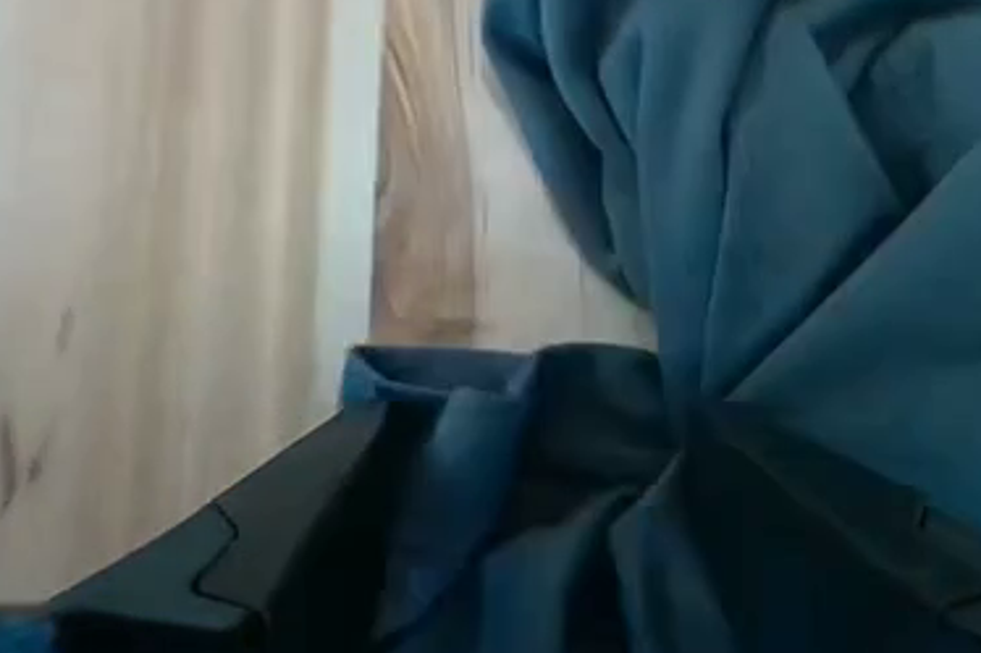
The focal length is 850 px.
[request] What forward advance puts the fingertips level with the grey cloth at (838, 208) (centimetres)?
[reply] Projected onto the approach axis, the distance from the fingertips to the grey cloth at (838, 208) comes to 1.2 cm.
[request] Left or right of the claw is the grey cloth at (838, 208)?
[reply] To reach the grey cloth at (838, 208), the hand has to go right.
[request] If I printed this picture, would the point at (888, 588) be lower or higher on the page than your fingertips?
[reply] In the picture, the point at (888, 588) appears lower than the fingertips.
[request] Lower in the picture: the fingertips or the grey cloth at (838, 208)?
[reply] The fingertips are lower in the picture.
